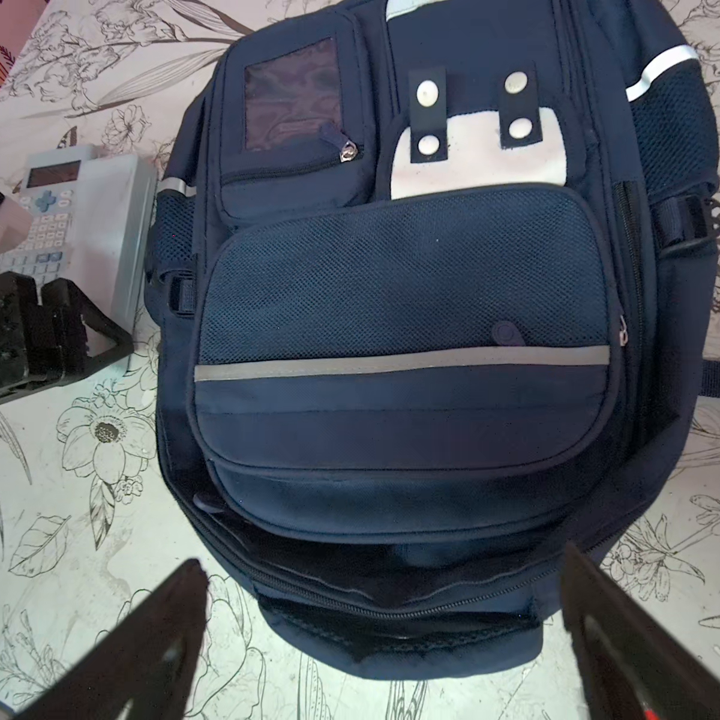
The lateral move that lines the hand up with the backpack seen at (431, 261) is 2.7 centimetres right.
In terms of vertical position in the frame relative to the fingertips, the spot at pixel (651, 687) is further down.
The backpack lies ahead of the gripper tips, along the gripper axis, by 17.6 centimetres.
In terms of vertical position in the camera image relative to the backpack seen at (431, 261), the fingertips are further down.
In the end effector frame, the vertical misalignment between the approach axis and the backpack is 2.6 centimetres up.
